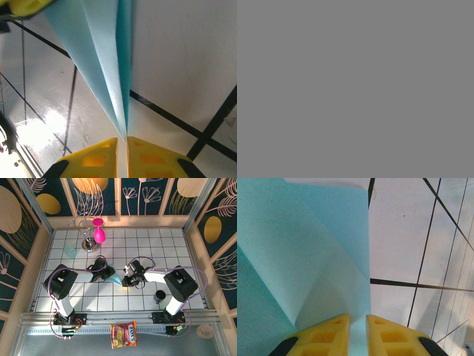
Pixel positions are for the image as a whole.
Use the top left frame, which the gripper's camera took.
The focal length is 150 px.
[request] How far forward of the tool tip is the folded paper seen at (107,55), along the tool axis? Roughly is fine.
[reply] 2 centimeters
